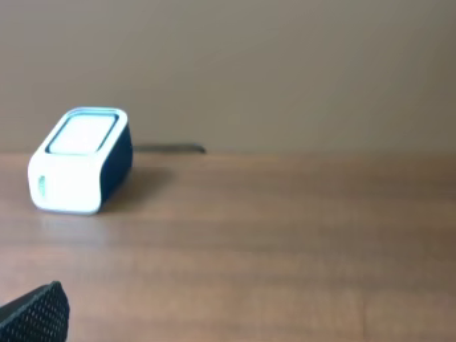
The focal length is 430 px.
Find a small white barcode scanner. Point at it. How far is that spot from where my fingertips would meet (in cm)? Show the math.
Where the fingertips would meet: pixel (273, 307), depth: about 9.5 cm
Small white barcode scanner: pixel (80, 166), depth: about 48.0 cm
Forward = object depth - fingertip depth = 48.0 - 9.5 = 38.5 cm
Right of the fingertips: about -21.7 cm
Down from the fingertips: about -1.6 cm
Straight-line distance = sqrt(forward^2 + right^2 + down^2) = sqrt(38.5^2 + (-21.7)^2 + (-1.6)^2) = 44.2 cm
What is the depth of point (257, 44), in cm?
58.2
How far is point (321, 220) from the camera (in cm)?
47.6
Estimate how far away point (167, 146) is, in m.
0.651
